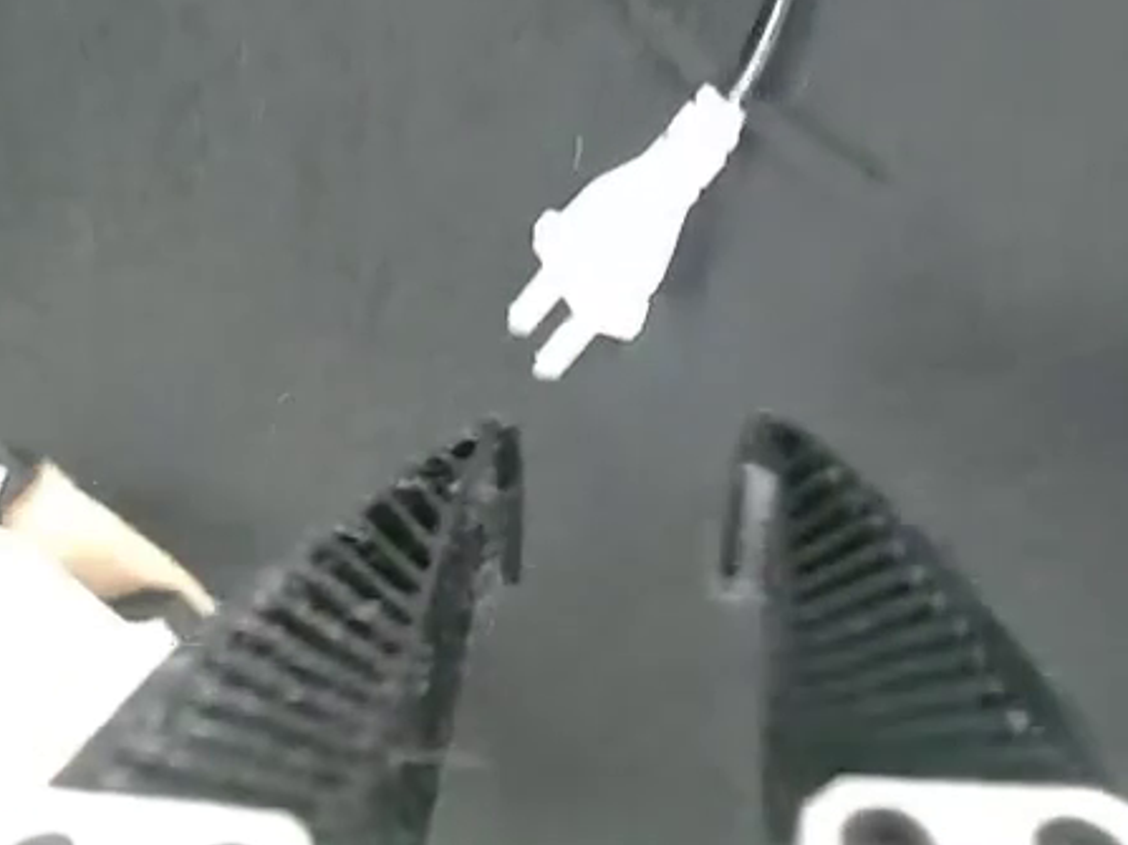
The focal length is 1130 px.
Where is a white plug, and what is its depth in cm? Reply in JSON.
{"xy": [604, 248], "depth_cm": 20.2}
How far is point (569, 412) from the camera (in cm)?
21.9
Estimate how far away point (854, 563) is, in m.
0.10
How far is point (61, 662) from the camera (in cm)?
25.0
